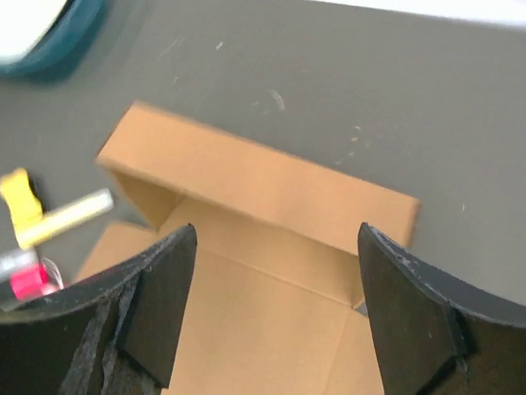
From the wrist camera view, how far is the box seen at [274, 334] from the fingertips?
Around 30.5 cm
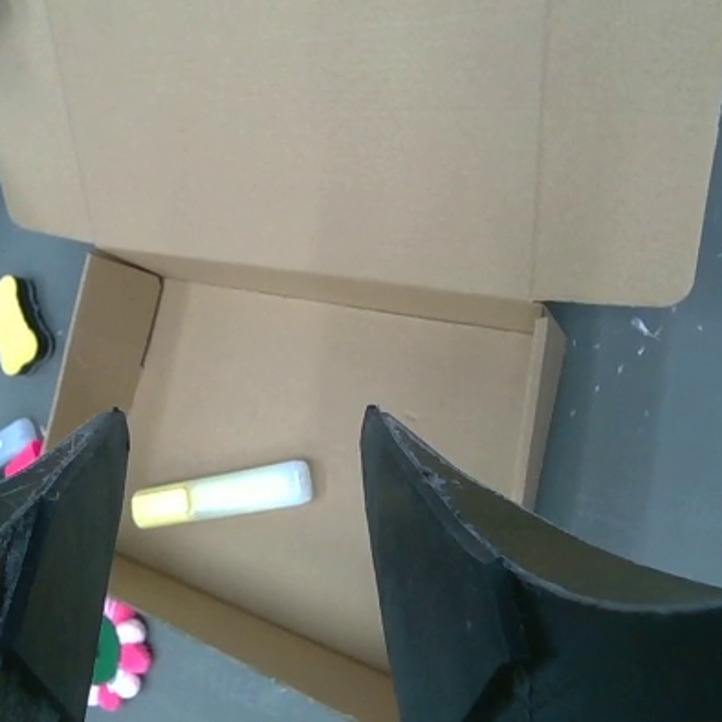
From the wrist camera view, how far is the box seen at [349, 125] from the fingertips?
Around 18.8 cm
